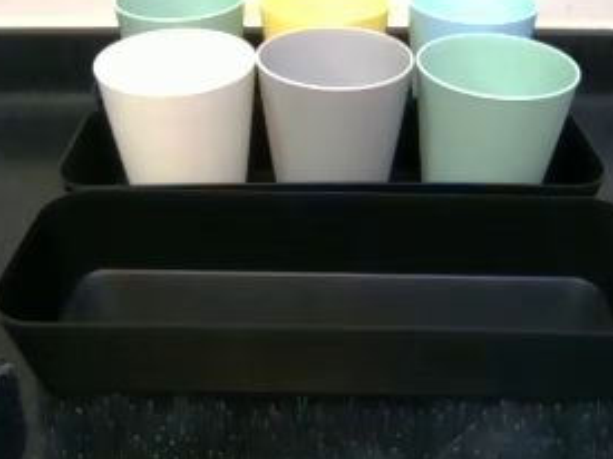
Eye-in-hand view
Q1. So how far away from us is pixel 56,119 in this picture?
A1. 0.491 m

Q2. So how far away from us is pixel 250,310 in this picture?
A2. 0.331 m

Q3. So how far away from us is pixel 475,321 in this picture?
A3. 0.323 m

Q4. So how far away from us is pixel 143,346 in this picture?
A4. 0.273 m

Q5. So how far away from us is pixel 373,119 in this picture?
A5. 0.335 m

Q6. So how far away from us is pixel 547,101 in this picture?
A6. 0.308 m

